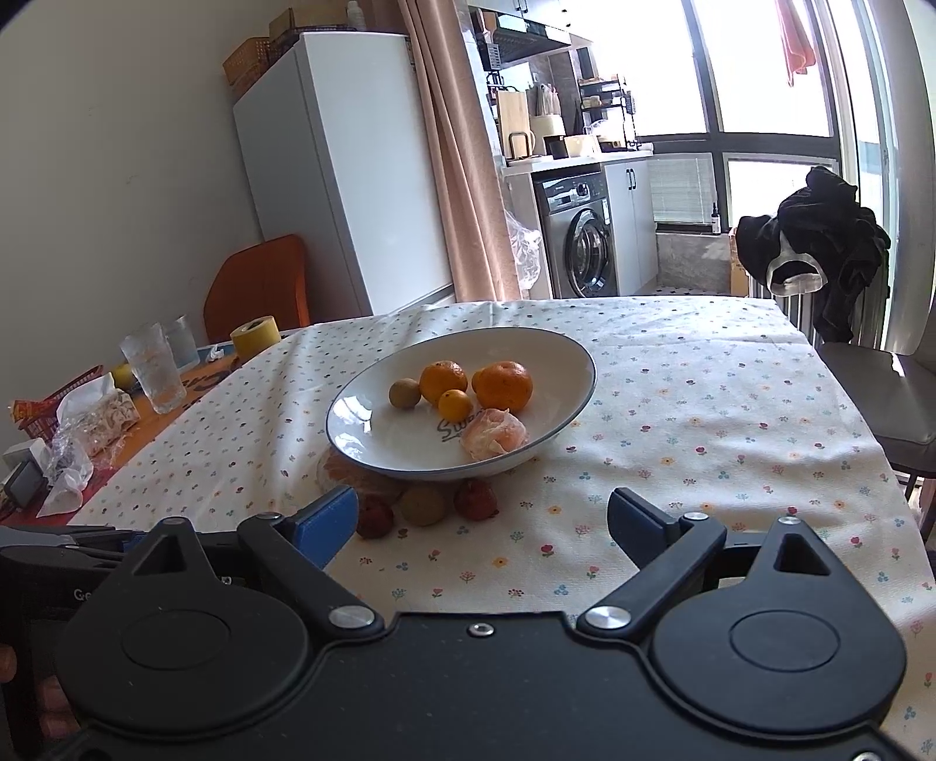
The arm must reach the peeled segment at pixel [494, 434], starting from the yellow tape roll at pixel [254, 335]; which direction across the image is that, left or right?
Right
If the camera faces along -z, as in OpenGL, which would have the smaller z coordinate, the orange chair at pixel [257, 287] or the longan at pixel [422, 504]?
The orange chair
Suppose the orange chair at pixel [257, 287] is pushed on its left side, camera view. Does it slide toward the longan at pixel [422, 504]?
Yes
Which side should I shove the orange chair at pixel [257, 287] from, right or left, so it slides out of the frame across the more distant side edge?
Left
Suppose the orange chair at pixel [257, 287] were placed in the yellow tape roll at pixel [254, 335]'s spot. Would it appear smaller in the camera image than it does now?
No
